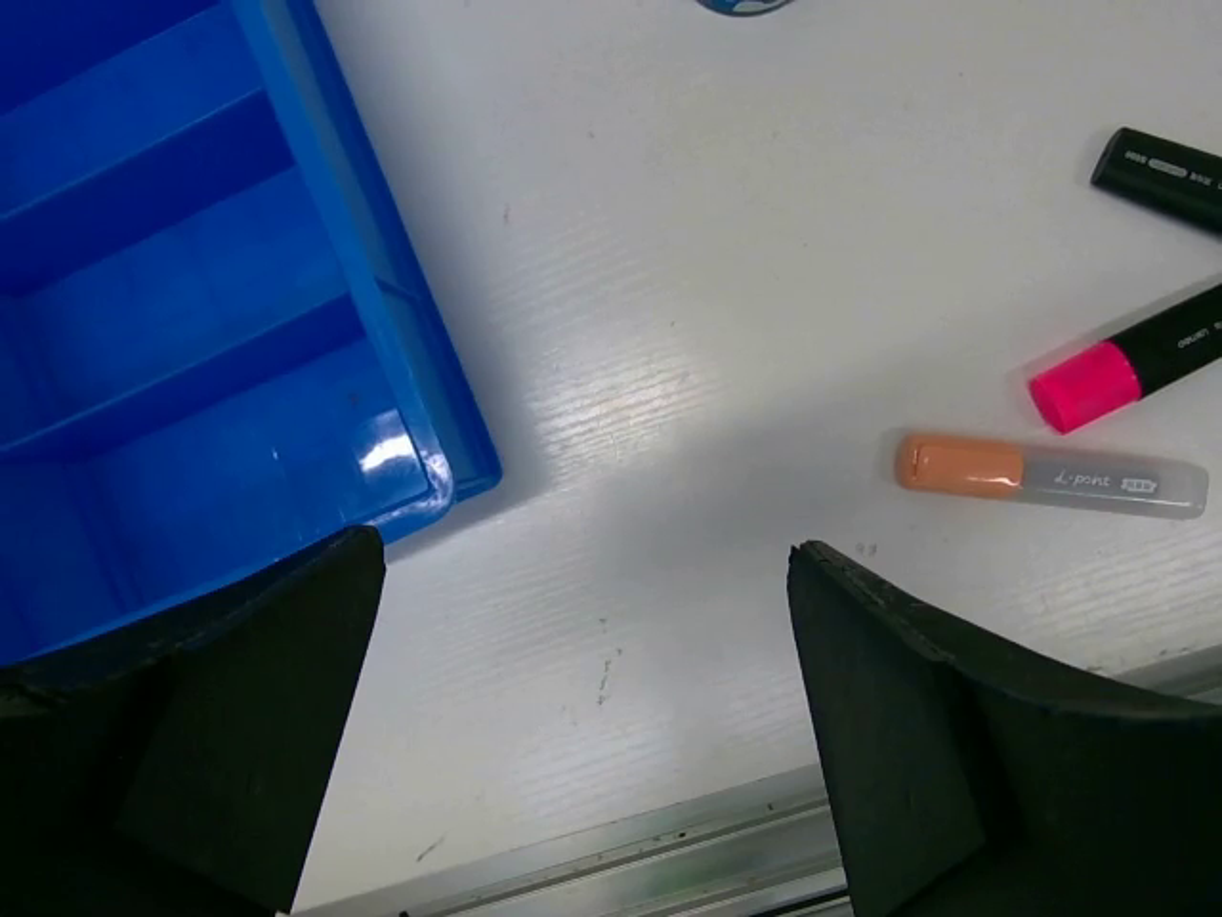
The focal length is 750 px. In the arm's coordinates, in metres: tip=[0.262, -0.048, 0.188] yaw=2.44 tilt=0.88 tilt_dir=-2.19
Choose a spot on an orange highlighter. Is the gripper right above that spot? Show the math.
Orange highlighter: at (990, 469)
Where the gripper would land: (639, 502)
Offset right in the picture ≈ 0.141 m
Offset up in the picture ≈ 0.016 m
Picture right, in the arm's axes = (cos(yaw), sin(yaw)) = (cos(2.44), sin(2.44)) = (-0.764, 0.645)
Picture up, in the arm's axes = (-sin(yaw), cos(yaw)) = (-0.645, -0.764)
Move = offset right × picture right + offset up × picture up = 0.141 × (-0.764, 0.645) + 0.016 × (-0.645, -0.764) = (-0.118, 0.079) m
Goal = tip + move = (0.262, -0.048) + (-0.118, 0.079) = (0.144, 0.031) m
Length of the move = √((-0.118)² + 0.079²) = 0.142 m
Lined up (within 0.02 m)? 0.142 ≥ 0.02, so no
